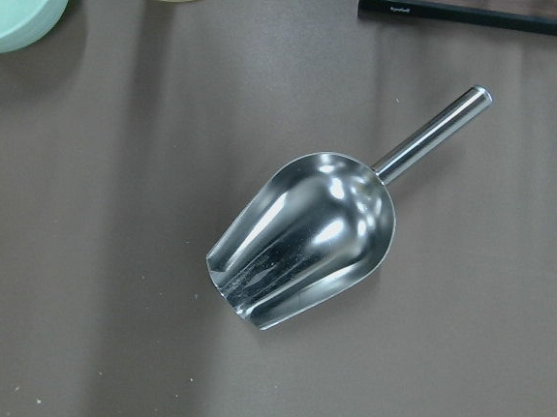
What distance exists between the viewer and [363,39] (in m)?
0.364

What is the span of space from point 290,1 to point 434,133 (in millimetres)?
165

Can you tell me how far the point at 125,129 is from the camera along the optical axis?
36.0cm

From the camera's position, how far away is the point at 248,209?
0.327 meters

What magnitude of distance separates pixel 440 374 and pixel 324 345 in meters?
0.091

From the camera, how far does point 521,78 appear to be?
1.184 feet

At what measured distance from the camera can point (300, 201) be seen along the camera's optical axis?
324 millimetres

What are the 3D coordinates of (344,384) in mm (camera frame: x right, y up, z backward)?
(51, -135, -343)

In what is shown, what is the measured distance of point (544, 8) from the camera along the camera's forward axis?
35.6 cm

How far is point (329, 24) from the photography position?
36.6 cm

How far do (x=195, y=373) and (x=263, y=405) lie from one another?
0.190 feet

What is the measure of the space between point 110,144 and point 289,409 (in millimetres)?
250

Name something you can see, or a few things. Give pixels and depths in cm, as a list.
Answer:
- steel scoop (301, 236): 32.7 cm

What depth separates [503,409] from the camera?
0.341m

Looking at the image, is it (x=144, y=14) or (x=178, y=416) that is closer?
(x=178, y=416)

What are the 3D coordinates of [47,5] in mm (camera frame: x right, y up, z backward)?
(-167, 148, -326)
